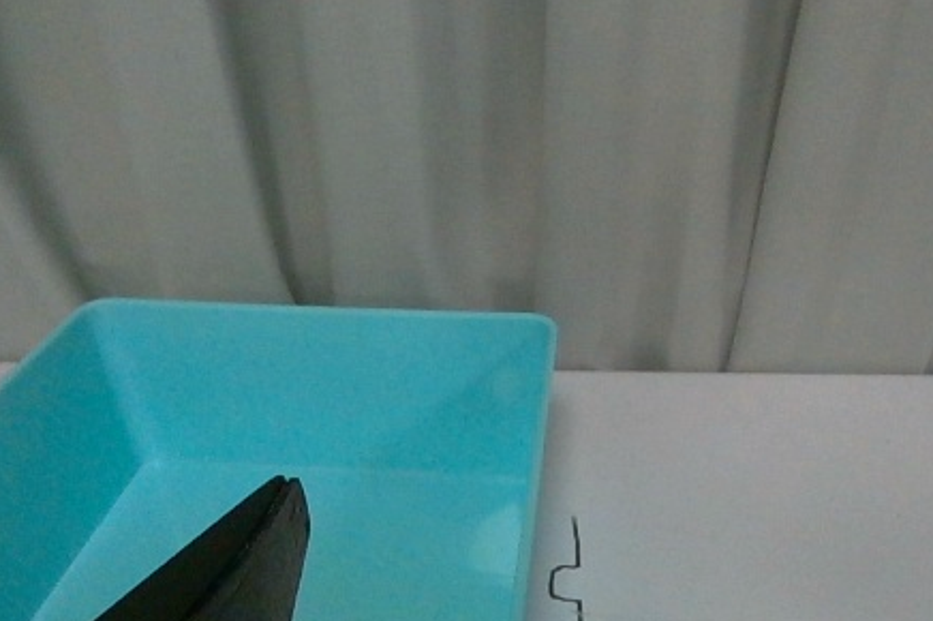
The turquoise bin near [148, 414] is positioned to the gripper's left.
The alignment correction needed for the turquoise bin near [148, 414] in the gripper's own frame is 9 inches left and 9 inches down.
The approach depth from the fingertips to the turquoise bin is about 12 inches.
